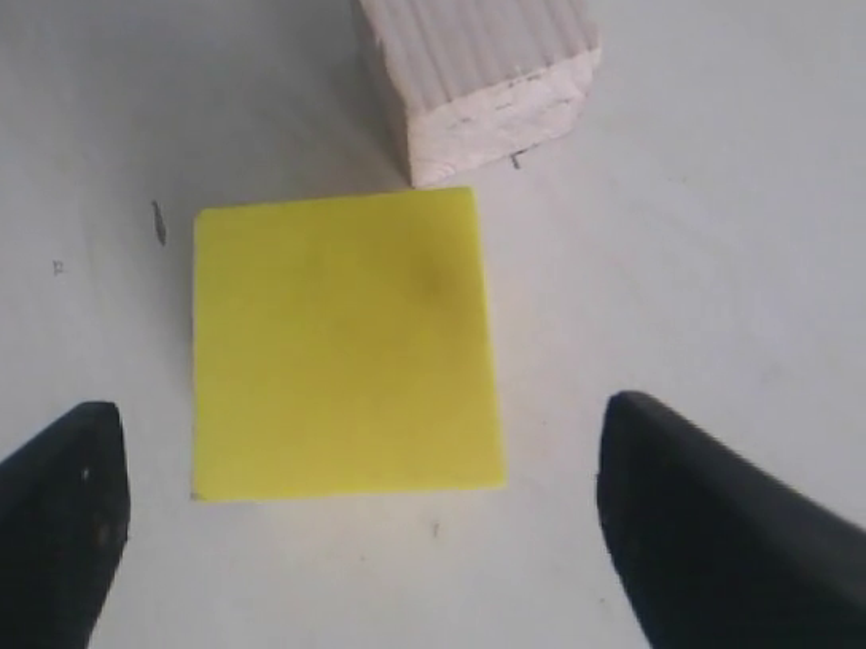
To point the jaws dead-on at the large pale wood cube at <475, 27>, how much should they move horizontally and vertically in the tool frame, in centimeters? Right by 2.8 cm and up by 5.4 cm.
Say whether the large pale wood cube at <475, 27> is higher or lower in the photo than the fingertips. Higher.
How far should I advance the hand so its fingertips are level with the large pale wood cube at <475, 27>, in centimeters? Around 9.2 cm.
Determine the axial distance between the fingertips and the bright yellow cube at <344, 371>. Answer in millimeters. Around 34 mm.
